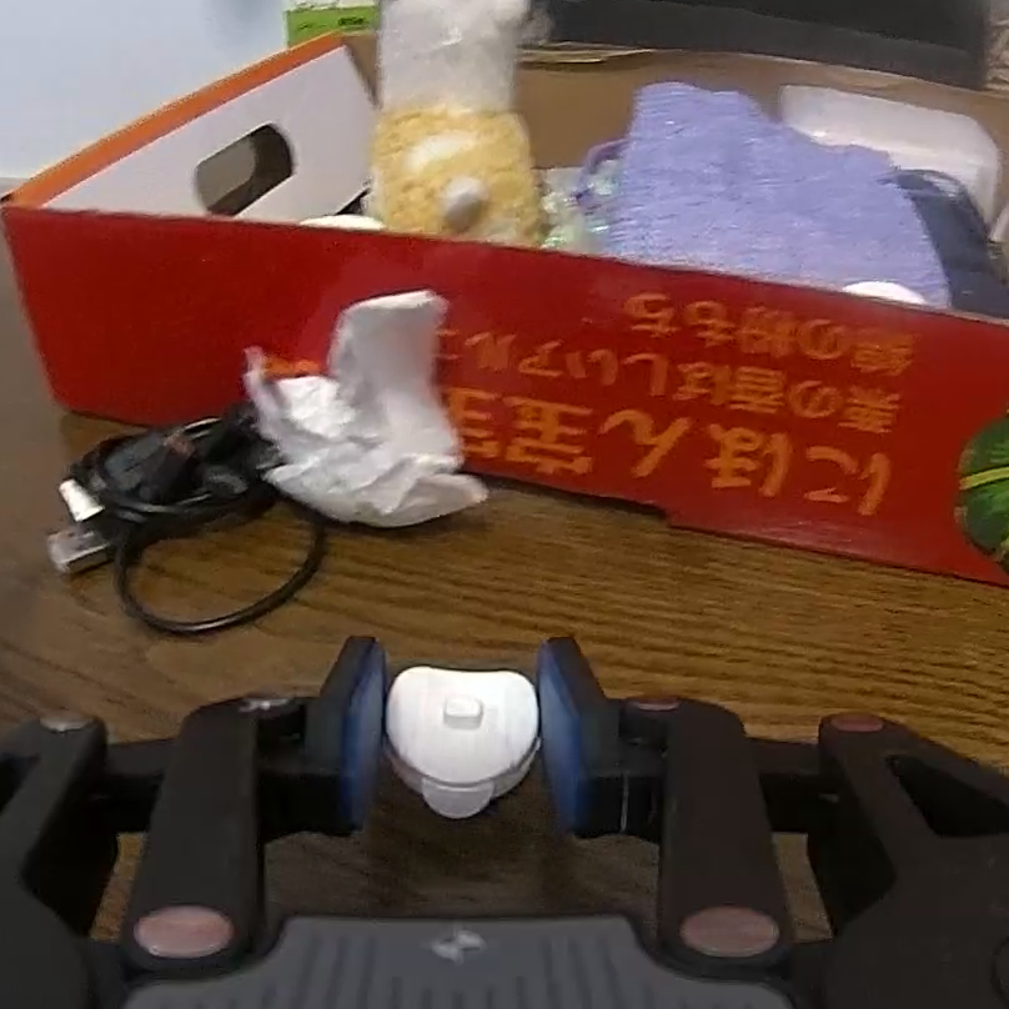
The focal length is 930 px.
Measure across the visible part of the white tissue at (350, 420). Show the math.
True size ≈ 4.2 cm
Endpoints: (268, 438), (440, 401)
Apparent size = sqrt((440 - 268)^2 + (438 - 401)^2) = 176 px
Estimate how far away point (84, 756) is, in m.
0.081
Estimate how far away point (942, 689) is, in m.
0.178
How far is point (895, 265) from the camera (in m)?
0.233
